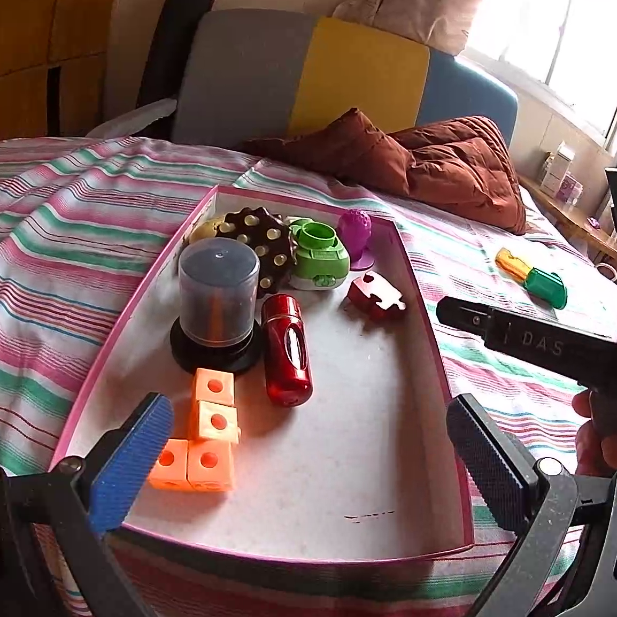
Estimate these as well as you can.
**Question:** With an aperture of 2 centimeters, is the gripper too narrow for the green toy seen at (322, 259)? Return a boolean.
**Answer:** True

**Question:** The purple toy seen at (354, 224) is the goal; which way does the brown pillow seen at (348, 150) move relative to the camera: farther or closer?
**Answer:** closer

**Question:** Depth check: is the green toy seen at (322, 259) closer to or farther from the camera than the brown pillow seen at (348, 150) is? Answer closer or farther.
**Answer:** closer

**Question:** In this photo, which way must the brown pillow seen at (348, 150) travel vertically to reach the green toy seen at (322, 259): up or down?
**Answer:** down

